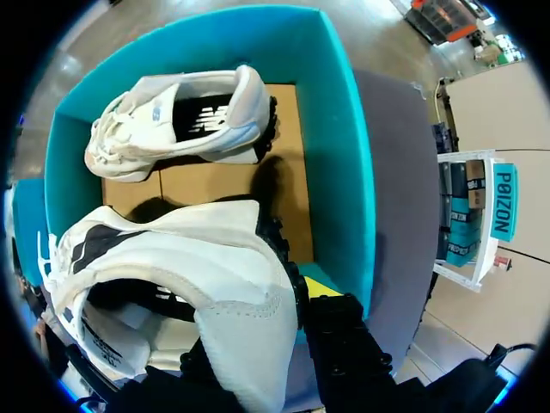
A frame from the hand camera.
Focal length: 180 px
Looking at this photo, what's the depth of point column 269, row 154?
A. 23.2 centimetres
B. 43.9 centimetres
A. 23.2 centimetres
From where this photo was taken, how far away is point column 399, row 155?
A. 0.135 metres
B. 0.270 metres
B. 0.270 metres
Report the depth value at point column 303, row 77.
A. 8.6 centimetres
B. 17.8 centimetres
B. 17.8 centimetres
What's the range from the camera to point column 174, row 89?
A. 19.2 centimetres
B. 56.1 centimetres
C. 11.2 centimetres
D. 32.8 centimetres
C. 11.2 centimetres
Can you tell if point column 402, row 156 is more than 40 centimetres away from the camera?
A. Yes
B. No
B. No
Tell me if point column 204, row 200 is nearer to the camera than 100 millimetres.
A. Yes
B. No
B. No
